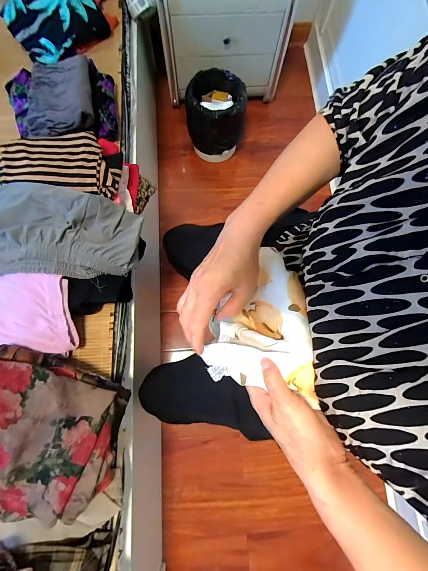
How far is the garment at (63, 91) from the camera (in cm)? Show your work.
Edge pixels: (59, 61), (59, 136)
Actual size: about 19.1 cm
Apparent size = 136 - 61 = 75 px
Focal length: about 260 px
Distance = focal length * actual size / apparent size = 260 * 19.1 / 75 = 66.2 cm
